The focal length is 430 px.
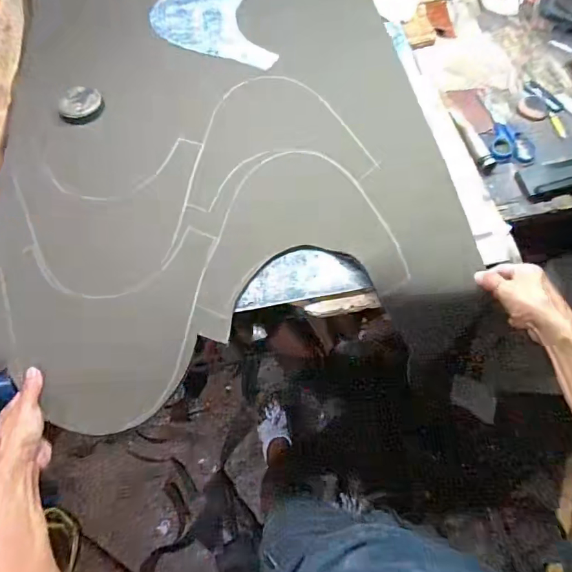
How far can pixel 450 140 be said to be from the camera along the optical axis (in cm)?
71.4

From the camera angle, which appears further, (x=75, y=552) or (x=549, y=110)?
(x=75, y=552)

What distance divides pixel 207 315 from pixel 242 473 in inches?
36.00

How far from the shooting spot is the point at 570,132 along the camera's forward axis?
2.412 ft

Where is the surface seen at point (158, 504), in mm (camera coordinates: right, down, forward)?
(-397, 679, 1363)

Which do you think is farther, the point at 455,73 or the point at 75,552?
the point at 75,552

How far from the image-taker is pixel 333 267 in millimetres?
637

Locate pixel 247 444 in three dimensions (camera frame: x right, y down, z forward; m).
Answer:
(-0.122, 0.513, 1.410)

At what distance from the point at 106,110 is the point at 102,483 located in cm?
114.1

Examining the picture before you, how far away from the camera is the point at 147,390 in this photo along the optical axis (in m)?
0.664

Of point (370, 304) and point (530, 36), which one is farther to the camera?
point (530, 36)

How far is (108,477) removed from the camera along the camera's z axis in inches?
54.81

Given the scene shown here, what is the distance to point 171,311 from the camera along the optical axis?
692 mm

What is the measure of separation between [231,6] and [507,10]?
585 mm

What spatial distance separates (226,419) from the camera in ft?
4.739

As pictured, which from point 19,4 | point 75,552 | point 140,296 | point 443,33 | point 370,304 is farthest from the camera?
point 75,552

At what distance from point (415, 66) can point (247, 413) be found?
3.668 feet

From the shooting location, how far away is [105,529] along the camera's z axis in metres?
1.334

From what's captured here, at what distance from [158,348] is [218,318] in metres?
0.118

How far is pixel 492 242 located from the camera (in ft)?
1.999

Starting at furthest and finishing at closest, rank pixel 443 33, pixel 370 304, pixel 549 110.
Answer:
pixel 443 33
pixel 549 110
pixel 370 304

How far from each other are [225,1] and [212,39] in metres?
0.107

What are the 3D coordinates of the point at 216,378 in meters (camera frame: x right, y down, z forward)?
(-0.236, 0.314, 1.476)
